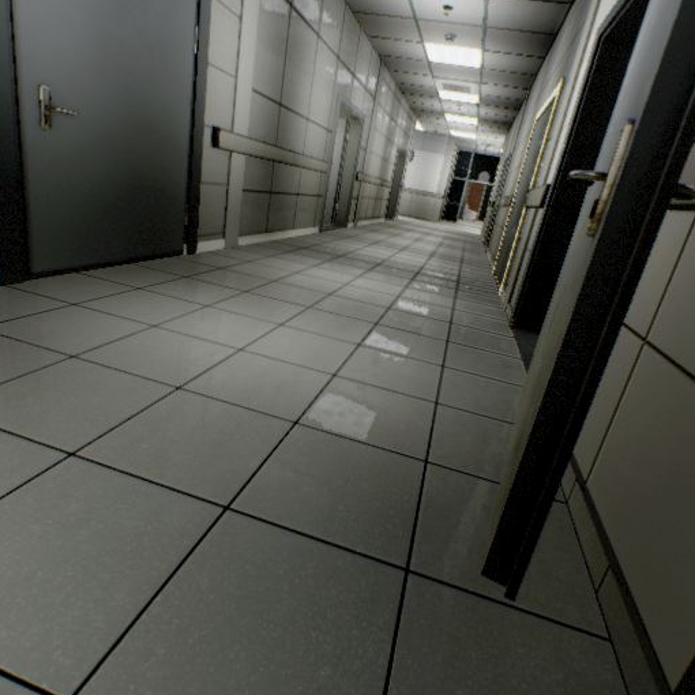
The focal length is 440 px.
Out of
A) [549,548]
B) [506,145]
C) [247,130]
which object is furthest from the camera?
[506,145]

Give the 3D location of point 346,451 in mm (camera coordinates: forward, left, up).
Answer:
(1542, 1, -361)

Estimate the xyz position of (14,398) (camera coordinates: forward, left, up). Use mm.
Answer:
(1509, 1126, -169)

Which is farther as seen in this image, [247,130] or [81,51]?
[247,130]

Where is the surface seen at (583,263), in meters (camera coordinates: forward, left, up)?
(0.93, -0.51, 0.18)

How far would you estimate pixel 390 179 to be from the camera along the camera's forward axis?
12464mm

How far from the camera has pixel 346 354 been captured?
7.86 feet

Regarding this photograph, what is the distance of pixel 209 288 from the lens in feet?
10.3

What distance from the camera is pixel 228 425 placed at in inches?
61.8

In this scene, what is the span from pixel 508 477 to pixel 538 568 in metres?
0.27

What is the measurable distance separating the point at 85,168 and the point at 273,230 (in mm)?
3098

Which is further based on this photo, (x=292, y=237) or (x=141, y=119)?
(x=292, y=237)

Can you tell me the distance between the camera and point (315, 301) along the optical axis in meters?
3.30

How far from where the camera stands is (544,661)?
3.10 feet

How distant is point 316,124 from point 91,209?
427 centimetres

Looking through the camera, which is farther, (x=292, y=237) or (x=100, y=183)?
(x=292, y=237)

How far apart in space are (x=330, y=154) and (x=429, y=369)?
5.74m

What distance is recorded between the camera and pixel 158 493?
121 centimetres

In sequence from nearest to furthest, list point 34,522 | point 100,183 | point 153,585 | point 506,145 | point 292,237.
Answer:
point 153,585, point 34,522, point 100,183, point 292,237, point 506,145

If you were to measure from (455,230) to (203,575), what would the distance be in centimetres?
1538

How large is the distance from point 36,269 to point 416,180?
668 inches

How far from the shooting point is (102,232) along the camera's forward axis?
10.0 ft

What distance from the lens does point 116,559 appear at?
101 cm
